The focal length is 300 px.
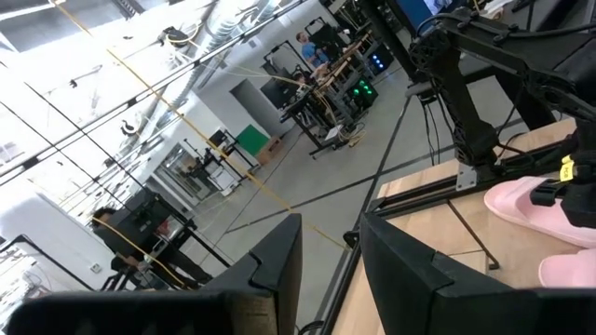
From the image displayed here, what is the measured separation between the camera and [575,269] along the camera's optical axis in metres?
0.464

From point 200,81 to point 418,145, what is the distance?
4.218 m

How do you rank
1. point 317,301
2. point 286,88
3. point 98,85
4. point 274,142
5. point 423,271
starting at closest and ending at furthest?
1. point 423,271
2. point 317,301
3. point 98,85
4. point 286,88
5. point 274,142

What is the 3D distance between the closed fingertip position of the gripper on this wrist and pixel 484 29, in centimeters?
46.6

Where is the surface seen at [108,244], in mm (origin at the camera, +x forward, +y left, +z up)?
(2841, 1828, -698)

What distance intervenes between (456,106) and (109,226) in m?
3.054

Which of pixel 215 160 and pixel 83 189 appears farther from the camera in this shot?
pixel 215 160

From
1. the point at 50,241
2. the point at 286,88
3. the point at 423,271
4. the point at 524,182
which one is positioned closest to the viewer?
the point at 423,271

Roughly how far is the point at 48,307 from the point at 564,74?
0.454m

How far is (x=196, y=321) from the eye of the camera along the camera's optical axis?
0.115 feet

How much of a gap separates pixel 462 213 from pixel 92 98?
4766 mm

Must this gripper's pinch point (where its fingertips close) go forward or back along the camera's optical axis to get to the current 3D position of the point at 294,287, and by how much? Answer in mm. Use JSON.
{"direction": "back", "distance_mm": 20}

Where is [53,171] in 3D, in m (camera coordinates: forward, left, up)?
(3.600, 2.985, -0.009)

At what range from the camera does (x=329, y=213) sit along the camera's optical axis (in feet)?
10.670

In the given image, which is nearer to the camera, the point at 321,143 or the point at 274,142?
the point at 321,143

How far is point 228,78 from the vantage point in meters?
5.701

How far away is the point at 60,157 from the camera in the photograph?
368.6cm

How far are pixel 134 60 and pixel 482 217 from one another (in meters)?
5.050

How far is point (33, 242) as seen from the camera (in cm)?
311.0

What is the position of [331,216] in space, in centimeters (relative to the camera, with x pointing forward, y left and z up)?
(318.0, -33.0, -47.8)

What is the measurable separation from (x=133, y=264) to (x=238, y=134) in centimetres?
337.1

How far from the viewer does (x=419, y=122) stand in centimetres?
341.8

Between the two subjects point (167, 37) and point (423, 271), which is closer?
point (423, 271)

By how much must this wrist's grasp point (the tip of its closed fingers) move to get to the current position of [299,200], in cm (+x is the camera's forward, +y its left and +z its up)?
(401.1, 2.7, -38.4)

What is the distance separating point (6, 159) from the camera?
330.9 centimetres

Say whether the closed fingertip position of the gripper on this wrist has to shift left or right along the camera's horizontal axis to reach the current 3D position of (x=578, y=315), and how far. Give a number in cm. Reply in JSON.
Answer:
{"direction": "right", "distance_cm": 2.2}

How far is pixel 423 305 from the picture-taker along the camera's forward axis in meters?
0.061
